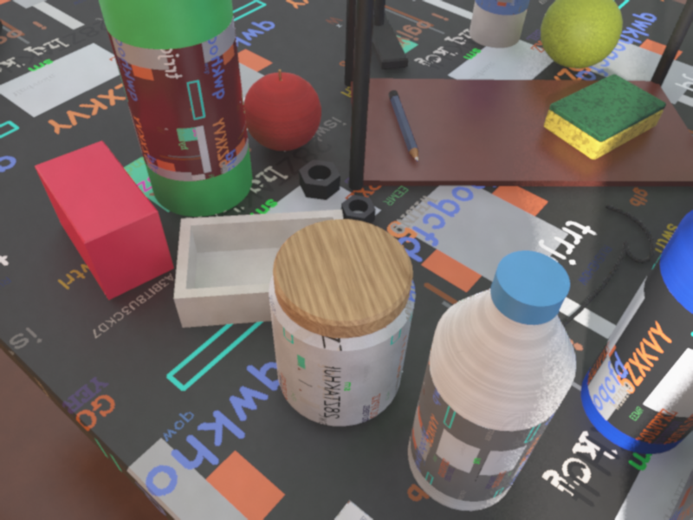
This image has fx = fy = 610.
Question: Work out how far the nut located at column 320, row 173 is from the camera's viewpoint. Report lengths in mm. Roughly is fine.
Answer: 551

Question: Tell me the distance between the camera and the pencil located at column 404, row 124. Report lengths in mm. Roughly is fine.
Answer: 588

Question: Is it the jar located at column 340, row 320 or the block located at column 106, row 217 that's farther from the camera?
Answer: block

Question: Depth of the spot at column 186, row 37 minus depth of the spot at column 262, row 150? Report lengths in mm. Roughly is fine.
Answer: -178

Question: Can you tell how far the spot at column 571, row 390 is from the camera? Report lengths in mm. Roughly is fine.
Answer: 421

